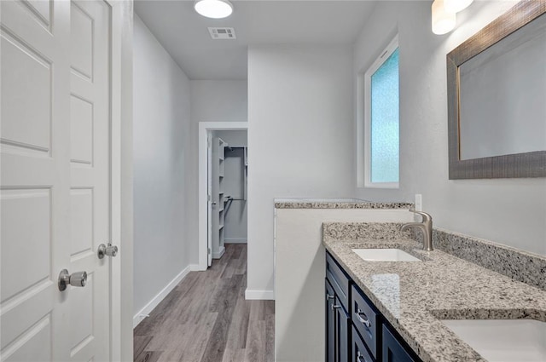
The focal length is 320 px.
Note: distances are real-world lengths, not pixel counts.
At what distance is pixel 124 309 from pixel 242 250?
415cm

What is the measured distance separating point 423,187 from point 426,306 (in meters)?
1.13

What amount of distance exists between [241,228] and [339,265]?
5.21 meters

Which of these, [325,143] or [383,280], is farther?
[325,143]

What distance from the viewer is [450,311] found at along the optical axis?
83 centimetres

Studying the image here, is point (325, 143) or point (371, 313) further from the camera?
point (325, 143)

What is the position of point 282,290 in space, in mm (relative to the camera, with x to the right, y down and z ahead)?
(58, 651, 1883)

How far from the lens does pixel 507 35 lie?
1.17 meters

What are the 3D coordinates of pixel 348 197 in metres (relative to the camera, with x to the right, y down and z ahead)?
(0.79, 0.17, 3.32)

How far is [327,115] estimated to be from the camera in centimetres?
330

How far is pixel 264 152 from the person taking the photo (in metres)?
3.28

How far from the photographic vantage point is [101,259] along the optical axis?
1459mm

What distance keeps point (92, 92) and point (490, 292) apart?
65.8 inches

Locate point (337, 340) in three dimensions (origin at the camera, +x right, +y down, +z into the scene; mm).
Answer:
(309, 765, 1516)

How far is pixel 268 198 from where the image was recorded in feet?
10.8

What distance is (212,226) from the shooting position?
4945mm

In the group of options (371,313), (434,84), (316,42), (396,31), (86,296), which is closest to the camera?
(371,313)

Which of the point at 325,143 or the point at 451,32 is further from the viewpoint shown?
the point at 325,143

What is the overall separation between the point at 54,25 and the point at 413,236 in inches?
77.3

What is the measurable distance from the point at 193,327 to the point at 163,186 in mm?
1463

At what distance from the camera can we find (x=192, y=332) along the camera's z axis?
8.20 ft

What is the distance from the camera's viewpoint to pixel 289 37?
3.12m

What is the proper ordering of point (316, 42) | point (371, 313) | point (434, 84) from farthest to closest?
1. point (316, 42)
2. point (434, 84)
3. point (371, 313)
